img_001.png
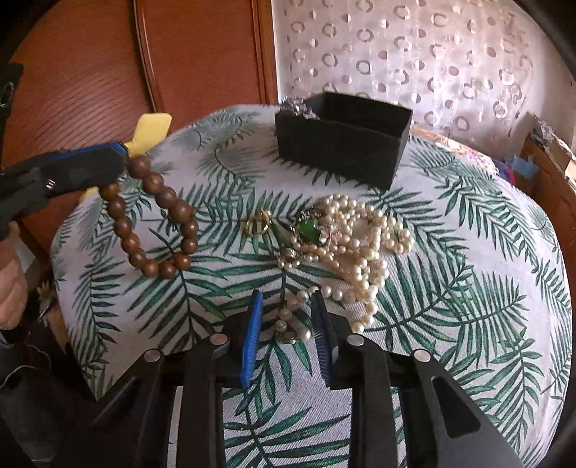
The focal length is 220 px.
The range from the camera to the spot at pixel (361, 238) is 15.6 centimeters.
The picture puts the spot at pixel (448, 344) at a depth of 10.2 centimeters.
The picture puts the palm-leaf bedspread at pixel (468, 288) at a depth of 12.3 centimeters.
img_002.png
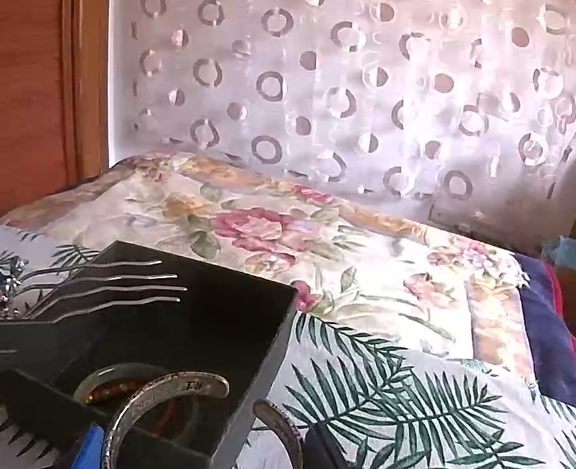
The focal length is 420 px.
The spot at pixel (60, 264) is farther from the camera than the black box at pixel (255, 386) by 14.6 centimeters.
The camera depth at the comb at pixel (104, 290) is 25.0 centimeters.
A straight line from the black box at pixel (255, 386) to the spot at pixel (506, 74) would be 195.8 centimeters long.
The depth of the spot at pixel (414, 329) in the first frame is 11.2 centimeters.
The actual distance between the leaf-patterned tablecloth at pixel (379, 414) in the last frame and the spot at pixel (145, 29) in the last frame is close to 220.4 centimeters.
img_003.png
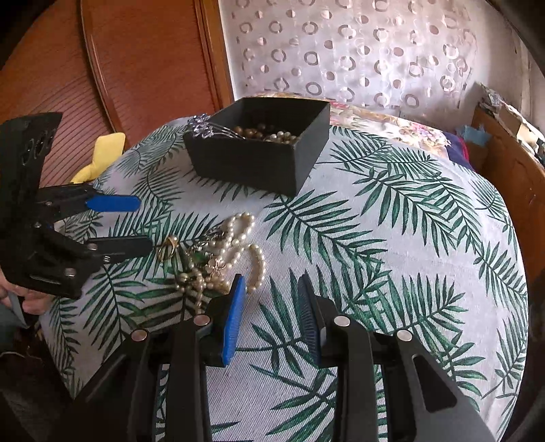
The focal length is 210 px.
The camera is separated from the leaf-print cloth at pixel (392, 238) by 15.4 centimeters.
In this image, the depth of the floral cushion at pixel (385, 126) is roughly 90.7 centimeters.
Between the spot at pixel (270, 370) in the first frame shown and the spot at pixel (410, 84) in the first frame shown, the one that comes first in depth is the spot at pixel (270, 370) in the first frame shown.
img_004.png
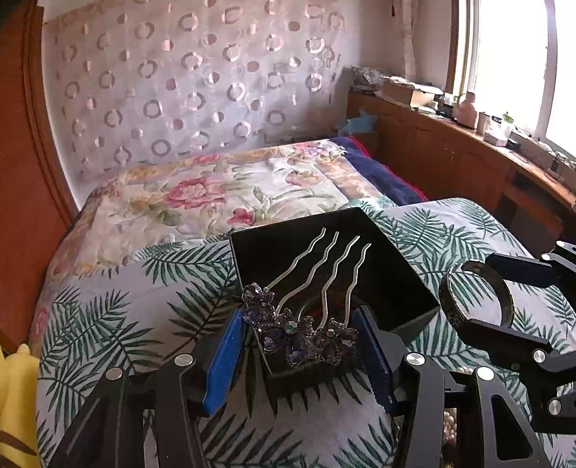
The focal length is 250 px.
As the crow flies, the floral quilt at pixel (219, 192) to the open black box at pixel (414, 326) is 90.1 centimeters.
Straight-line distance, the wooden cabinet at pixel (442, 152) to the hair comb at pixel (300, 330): 151.2 centimeters.
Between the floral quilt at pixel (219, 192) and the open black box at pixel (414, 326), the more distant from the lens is the floral quilt.
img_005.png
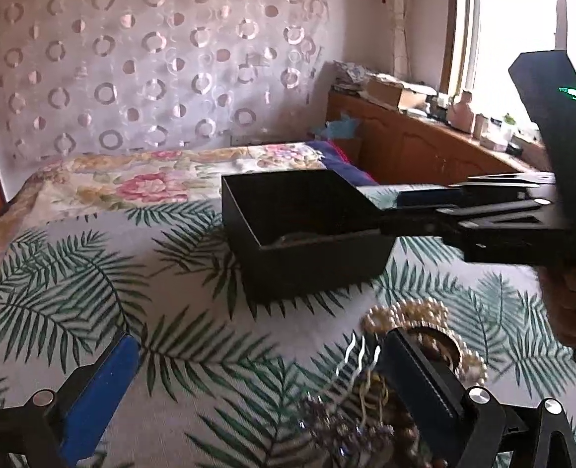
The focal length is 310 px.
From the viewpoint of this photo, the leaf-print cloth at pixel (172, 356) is 18.6 centimeters away.
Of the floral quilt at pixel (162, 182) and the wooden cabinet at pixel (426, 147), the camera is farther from the wooden cabinet.
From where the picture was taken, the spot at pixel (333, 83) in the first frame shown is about 165.0 centimeters away.
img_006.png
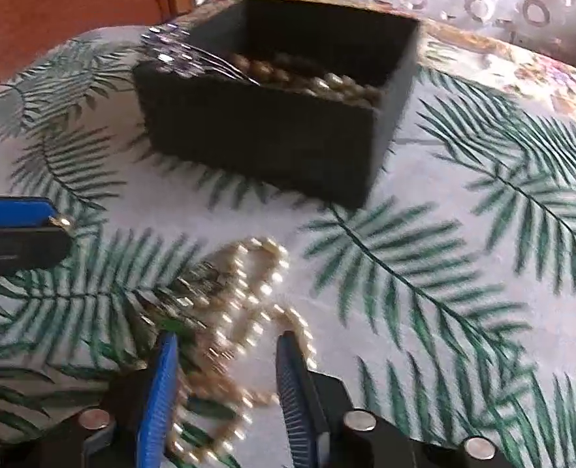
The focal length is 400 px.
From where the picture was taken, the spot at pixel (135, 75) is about 18.2 centimeters away.
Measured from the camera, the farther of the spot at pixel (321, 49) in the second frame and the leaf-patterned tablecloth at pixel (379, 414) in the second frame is the spot at pixel (321, 49) in the second frame.
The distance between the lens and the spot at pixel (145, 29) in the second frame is 193.7 centimeters.
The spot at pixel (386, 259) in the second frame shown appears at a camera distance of 107.8 centimeters.
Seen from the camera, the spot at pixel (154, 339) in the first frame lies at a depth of 11.9 centimeters.
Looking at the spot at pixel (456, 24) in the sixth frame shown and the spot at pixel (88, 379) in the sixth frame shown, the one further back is the spot at pixel (456, 24) in the sixth frame shown.
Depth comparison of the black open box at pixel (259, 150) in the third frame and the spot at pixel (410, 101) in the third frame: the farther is the spot at pixel (410, 101) in the third frame.
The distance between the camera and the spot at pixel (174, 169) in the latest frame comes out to 21.3 centimeters.
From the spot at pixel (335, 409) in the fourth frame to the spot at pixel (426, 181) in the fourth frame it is 158.3 centimeters.
